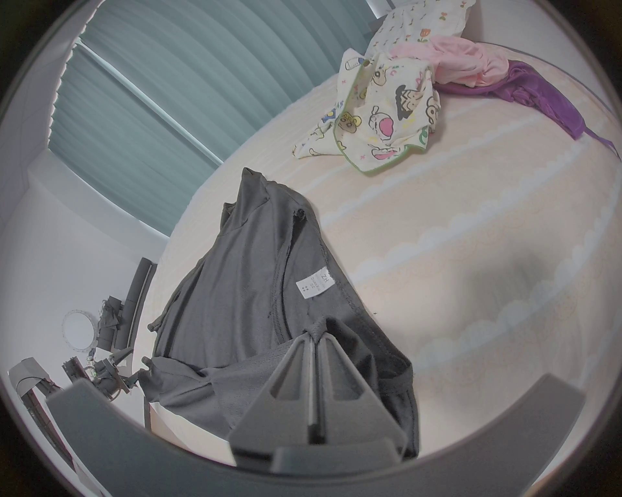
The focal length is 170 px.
**Question:** Depth to the point at (x=433, y=163), please. I need it in cm. Round it. Leave out the unit.
**Answer:** 14

**Question:** Depth to the point at (x=422, y=376), please. I need it in cm. Round it. Leave out the unit.
**Answer:** 8

**Question:** Depth to the point at (x=348, y=261), please. I need it in cm. Round it. Leave out the unit.
**Answer:** 15

**Question:** Depth to the point at (x=282, y=197), please. I need it in cm. Round it. Leave out the unit.
**Answer:** 24

